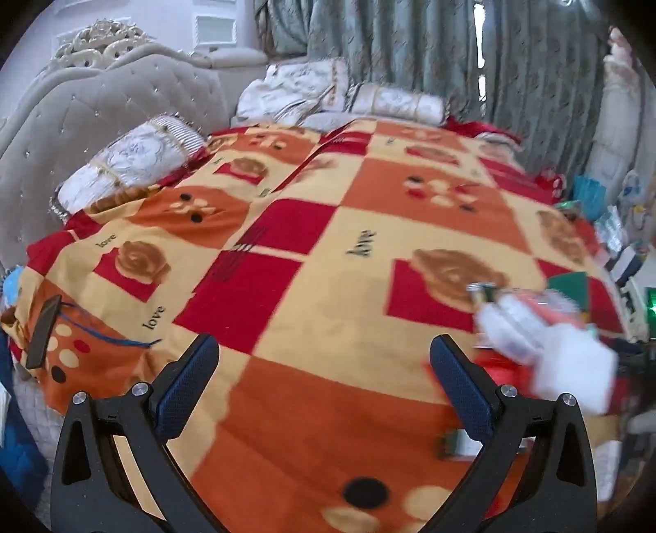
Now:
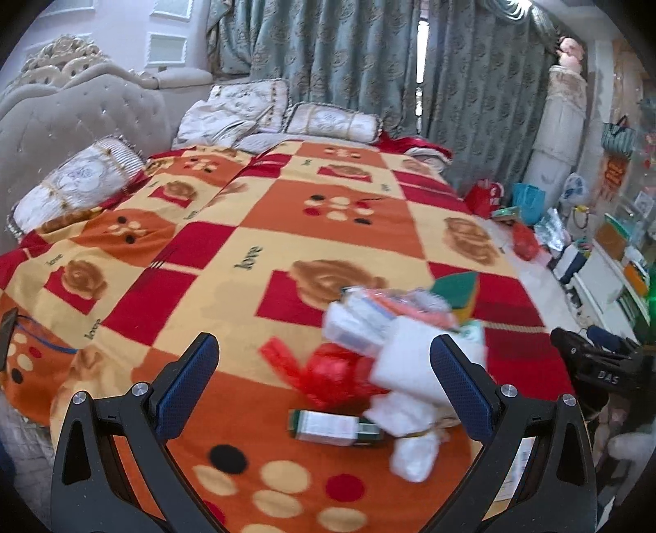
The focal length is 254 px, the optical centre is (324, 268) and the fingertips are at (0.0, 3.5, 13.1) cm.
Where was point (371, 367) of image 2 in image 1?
[531, 378]
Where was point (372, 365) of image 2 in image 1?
[531, 375]
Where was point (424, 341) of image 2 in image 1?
[594, 351]
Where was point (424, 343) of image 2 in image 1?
[595, 354]
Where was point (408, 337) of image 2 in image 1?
[575, 346]
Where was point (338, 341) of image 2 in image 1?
[503, 348]
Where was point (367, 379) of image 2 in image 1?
[529, 391]
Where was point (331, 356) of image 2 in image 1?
[493, 365]
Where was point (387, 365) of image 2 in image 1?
[558, 376]
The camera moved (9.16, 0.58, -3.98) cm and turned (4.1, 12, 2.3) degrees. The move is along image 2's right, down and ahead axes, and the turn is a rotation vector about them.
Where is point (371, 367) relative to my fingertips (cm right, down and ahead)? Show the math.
In image 1: (531, 378)
Lens distortion: too large to triangulate
Depth ≈ 19.8 cm
Right of the camera ≈ 3.9 cm
Down from the camera ≈ 8.3 cm
From the fingertips = (right, down, depth) - fingertips = (3.9, 8.3, 19.8) - (0.0, 3.5, 13.1) = (3.9, 4.8, 6.7) cm
Is that point where the fingertips would close? no
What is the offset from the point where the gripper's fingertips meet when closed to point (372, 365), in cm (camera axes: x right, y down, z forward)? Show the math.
In image 1: (531, 375)
Lens distortion: too large to triangulate
Depth ≈ 20.0 cm
Right of the camera ≈ 4.0 cm
Down from the camera ≈ 8.2 cm
From the fingertips = (right, down, depth) - fingertips = (4.0, 8.2, 20.0) - (0.0, 3.5, 13.1) = (4.0, 4.7, 6.9) cm
Is that point where the fingertips would close? no
